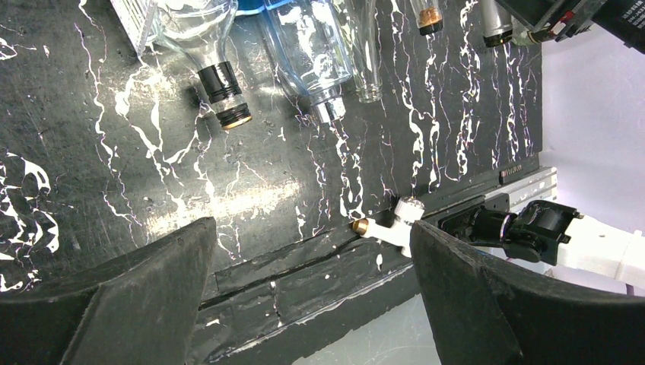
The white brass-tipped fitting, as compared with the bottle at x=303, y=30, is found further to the right in the image.
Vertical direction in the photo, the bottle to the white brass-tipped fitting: down.
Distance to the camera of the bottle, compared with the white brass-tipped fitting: closer.
